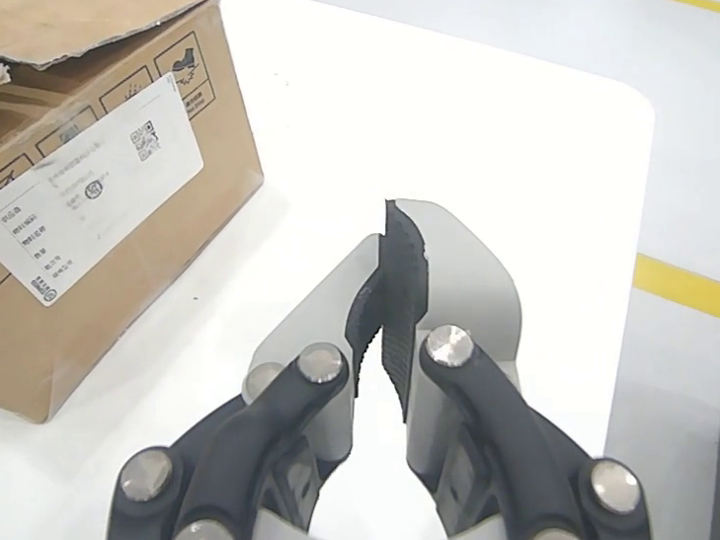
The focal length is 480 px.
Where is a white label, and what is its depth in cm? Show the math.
Position in the image: (82, 185)
Opposite edges: (1, 265), (190, 124)
Span in the image = sqrt((190 - 1)**2 + (265 - 124)**2) = 236 px
Physical span ~ 12.9 cm
Distance = focal length * physical span / span in the image = 480 * 12.9 / 236 = 26.2 cm
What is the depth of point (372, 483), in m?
0.279
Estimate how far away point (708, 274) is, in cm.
111.8
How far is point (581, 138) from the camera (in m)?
0.453
